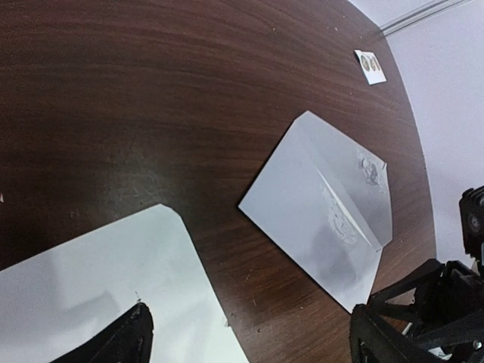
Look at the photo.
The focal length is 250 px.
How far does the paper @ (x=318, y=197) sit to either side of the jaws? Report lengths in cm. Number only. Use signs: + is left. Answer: -6.5
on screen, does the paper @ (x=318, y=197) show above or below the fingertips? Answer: Above.
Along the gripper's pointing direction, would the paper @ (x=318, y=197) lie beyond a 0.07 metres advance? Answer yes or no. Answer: Yes.
